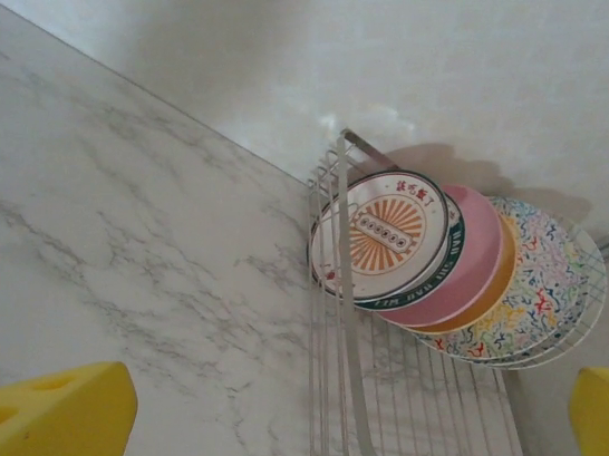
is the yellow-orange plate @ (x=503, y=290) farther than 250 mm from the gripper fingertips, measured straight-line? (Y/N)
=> Y
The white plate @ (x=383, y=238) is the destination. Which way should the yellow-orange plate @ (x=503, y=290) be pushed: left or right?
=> left
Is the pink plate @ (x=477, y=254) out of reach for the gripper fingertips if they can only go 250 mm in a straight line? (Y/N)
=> Y
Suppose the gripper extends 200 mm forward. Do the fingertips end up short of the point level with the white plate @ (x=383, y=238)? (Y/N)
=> Y
